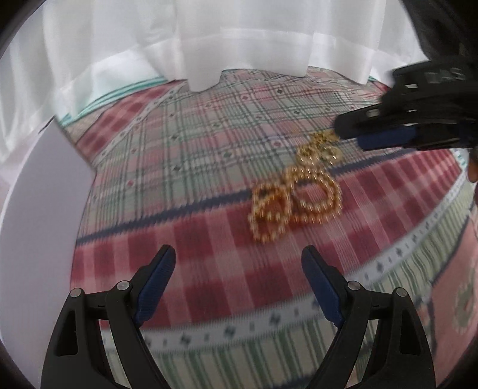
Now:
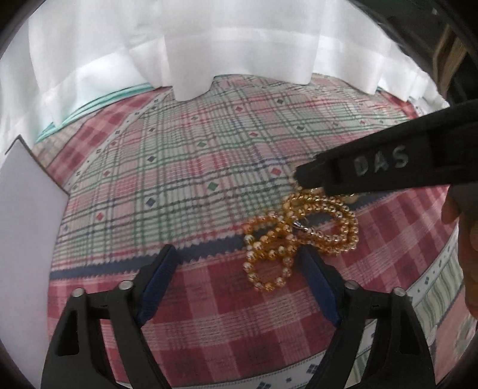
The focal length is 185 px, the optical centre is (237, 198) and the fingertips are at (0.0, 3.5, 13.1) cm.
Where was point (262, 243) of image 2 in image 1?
[264, 203]
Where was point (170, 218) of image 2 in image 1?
[194, 179]
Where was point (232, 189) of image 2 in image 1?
[243, 156]
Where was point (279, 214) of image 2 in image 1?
[279, 179]
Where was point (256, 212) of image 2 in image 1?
[262, 173]
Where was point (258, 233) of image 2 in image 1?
[262, 193]
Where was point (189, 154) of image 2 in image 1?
[207, 132]
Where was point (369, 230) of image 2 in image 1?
[356, 190]
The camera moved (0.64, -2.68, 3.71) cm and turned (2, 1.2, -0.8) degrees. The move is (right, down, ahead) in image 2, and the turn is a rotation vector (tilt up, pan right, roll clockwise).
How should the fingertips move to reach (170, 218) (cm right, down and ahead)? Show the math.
Match in image 1: (194, 179)
Lens distortion: small
Corrected for the turn = (194, 179) rotated by (-2, -1.2, 0.8) degrees = (190, 185)
Parallax in y = 185 - 218 = -33 px
Pixels from centre = 185 - 198 = -13 px
Depth = (focal length × move down - pixels from centre × move ahead) / parallax = (185 × (-2.68) - (-13) × 3.71) / (-33) = (-495.8 - (-48.23)) / (-33) = -447.57 / (-33) = 13.6 cm
Right of the camera ≈ -5.2 cm
Down from the camera ≈ 1.6 cm
From the fingertips = (right, down, depth) - fingertips = (-5.2, 1.6, 13.6) - (0.0, 3.5, 13.1) = (-5.2, -1.9, 0.5) cm
If I closed now, would that point be between the fingertips? no
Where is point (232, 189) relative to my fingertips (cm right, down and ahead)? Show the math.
Match in image 1: (243, 156)
Lens distortion: small
Corrected for the turn = (243, 156) rotated by (-2, -1.2, 0.8) degrees = (240, 163)
Parallax in y = 163 - 189 = -26 px
Pixels from centre = 163 - 198 = -35 px
Depth = (focal length × move down - pixels from centre × move ahead) / parallax = (185 × (-2.68) - (-35) × 3.71) / (-26) = (-495.8 - (-129.85)) / (-26) = -365.95 / (-26) = 14.1 cm
Right of the camera = (x - centre x) × depth / focal length = (232 - 237) × 14.1 / 185 = -0.4 cm
Down from the camera = (y - centre y) × depth / focal length = (189 - 198) × 14.1 / 185 = -0.7 cm
From the fingertips = (right, down, depth) - fingertips = (-0.4, -0.7, 14.1) - (0.0, 3.5, 13.1) = (-0.4, -4.2, 1.0) cm
If I closed now, would that point be between the fingertips? no
